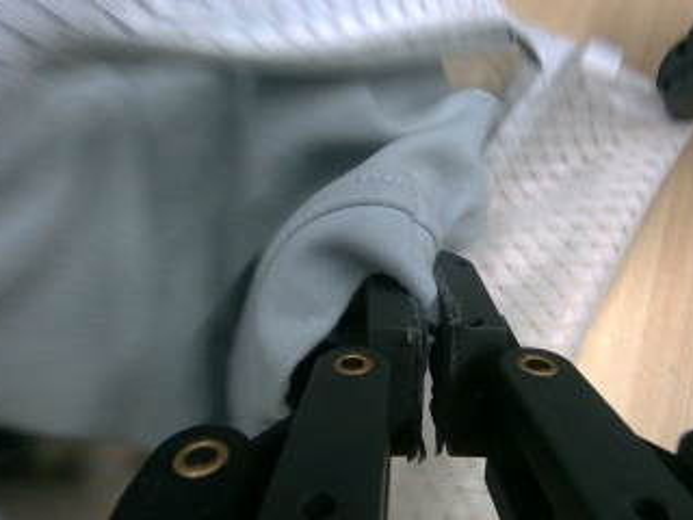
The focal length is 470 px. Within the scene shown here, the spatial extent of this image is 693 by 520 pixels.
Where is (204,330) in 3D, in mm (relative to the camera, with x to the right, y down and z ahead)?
(-38, 19, 128)

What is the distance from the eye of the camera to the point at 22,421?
10.4cm

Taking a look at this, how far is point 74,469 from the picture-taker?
0.349 ft

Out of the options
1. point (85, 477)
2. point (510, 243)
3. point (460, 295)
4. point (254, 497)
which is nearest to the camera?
point (254, 497)

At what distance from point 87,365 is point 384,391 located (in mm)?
82

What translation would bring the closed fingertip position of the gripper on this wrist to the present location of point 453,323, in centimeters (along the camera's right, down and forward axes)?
(0.1, 0.3, -3.6)

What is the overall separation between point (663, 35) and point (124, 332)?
267 millimetres

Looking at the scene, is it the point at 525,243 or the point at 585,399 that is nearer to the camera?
the point at 585,399

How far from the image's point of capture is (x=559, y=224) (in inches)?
5.67

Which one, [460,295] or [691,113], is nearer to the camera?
[460,295]

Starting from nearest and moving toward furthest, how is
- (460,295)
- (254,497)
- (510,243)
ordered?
1. (254,497)
2. (460,295)
3. (510,243)

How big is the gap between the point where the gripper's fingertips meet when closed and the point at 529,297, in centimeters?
4.1

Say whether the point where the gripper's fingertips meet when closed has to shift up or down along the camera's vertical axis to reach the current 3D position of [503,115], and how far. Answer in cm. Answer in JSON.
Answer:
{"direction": "up", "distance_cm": 5.7}

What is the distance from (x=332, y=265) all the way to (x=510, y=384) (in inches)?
1.63

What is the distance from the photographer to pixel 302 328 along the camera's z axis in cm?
9.1

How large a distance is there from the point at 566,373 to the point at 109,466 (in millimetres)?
99

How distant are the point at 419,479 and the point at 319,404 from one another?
55 millimetres

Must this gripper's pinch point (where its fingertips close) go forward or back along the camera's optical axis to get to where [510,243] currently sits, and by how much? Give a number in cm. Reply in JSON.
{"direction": "forward", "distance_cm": 2.8}

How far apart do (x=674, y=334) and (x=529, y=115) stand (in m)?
0.087

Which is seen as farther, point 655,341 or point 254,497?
point 655,341

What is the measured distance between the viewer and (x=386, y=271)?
0.091 meters

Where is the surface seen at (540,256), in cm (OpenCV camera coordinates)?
(5.9, -0.1, 13.9)

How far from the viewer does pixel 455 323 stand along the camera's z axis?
77mm

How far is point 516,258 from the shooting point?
0.450 feet

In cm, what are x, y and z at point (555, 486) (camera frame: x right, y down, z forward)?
(2.3, 2.5, 5.0)

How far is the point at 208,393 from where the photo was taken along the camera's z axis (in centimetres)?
12.1

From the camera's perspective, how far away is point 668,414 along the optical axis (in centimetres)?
13.6
